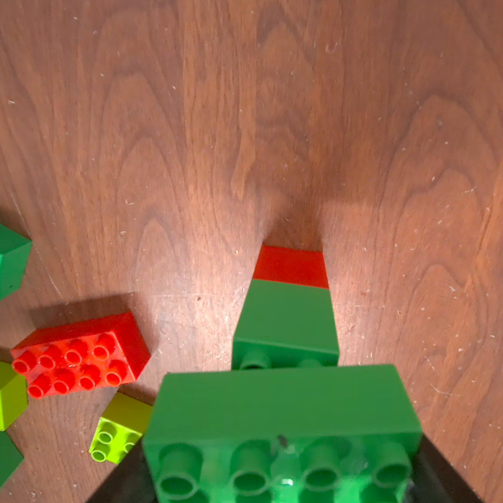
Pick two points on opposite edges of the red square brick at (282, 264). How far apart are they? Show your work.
Actual size ~ 3.1 cm
Opposite edges: (257, 261), (325, 270)
Size in pixels = sqrt((325 - 257)**2 + (270 - 261)**2) = 69 px
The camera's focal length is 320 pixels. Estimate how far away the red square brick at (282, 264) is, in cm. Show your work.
Depth = focal length * actual size / size in pixels = 320 * 3.1 / 69 = 14.4 cm
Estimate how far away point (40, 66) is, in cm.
14.0
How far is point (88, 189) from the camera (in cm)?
15.9
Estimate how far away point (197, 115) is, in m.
0.146
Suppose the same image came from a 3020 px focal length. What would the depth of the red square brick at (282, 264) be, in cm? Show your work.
Depth = focal length * actual size / size in pixels = 3020 * 3.1 / 69 = 135.7 cm
